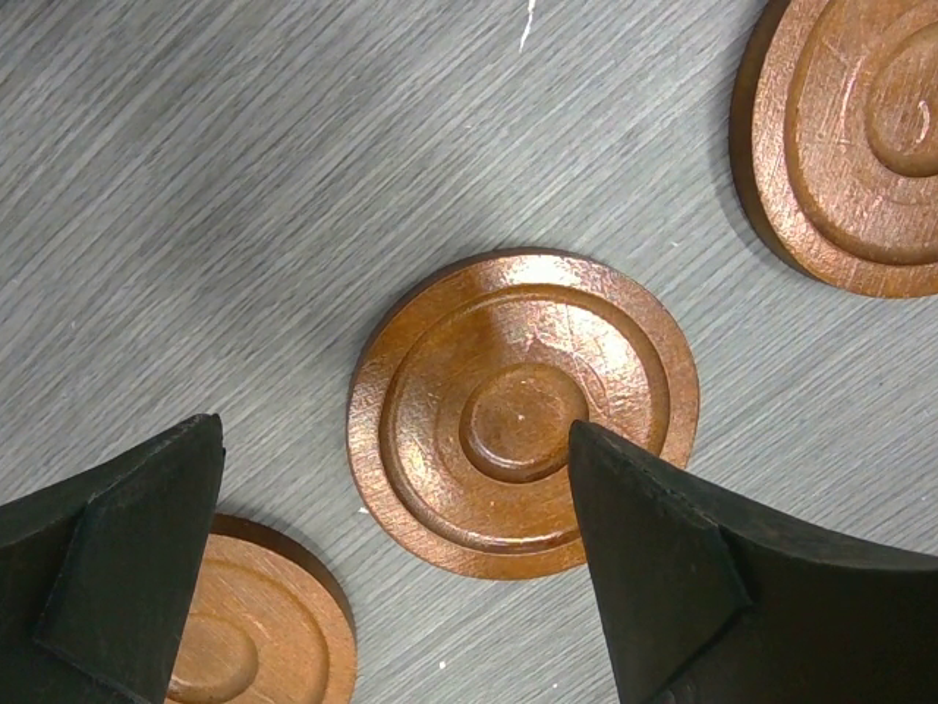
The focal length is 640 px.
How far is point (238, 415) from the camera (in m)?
0.20
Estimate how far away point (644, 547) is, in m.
0.10
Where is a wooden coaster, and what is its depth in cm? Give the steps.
Location: (526, 345)
Edges: (388, 532), (640, 287)
Apparent span = √((640 - 388)² + (532 - 287)²) = 351 px
Physical span ≈ 10.8 cm
Depth = focal length · physical span / apparent span = 640 · 10.8 / 351 = 19.7 cm
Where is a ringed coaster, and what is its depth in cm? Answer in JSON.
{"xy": [268, 646], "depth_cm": 21.9}
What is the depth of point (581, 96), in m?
0.17
